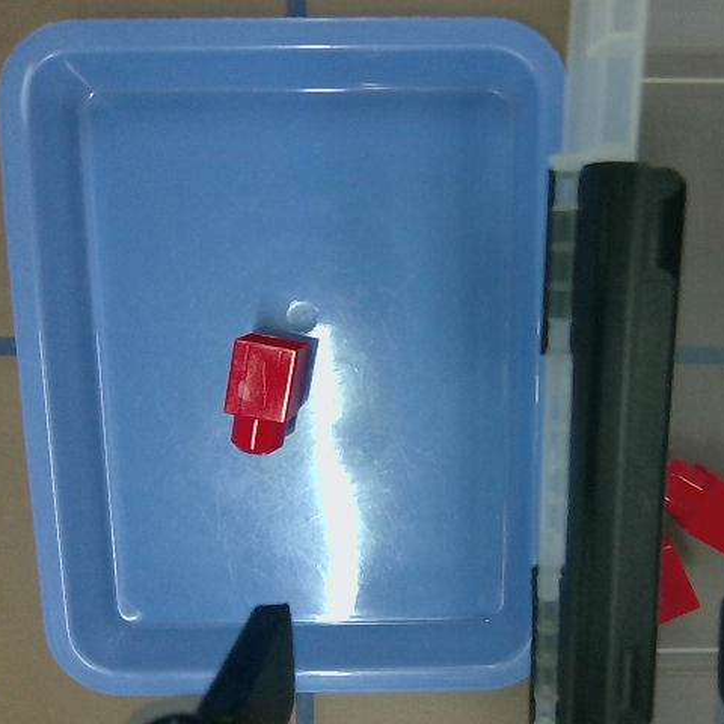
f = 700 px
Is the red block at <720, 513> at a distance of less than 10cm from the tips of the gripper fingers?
No

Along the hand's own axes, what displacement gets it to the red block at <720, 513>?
12.2cm to the right, 3.8cm down and 18.6cm forward

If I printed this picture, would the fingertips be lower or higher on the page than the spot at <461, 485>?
Lower

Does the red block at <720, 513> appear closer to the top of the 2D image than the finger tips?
Yes

